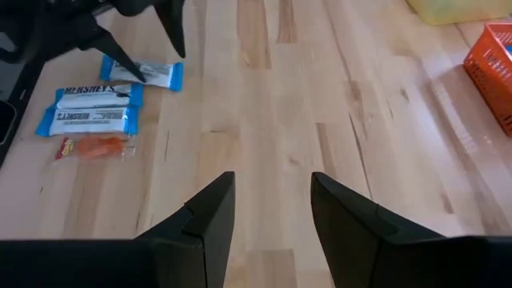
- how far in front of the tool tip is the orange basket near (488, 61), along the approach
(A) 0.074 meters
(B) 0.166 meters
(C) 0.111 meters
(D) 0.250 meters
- D
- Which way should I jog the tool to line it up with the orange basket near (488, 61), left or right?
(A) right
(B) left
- A
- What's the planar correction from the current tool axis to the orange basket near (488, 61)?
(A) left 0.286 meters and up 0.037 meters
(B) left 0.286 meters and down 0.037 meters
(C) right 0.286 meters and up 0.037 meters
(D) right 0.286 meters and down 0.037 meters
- C
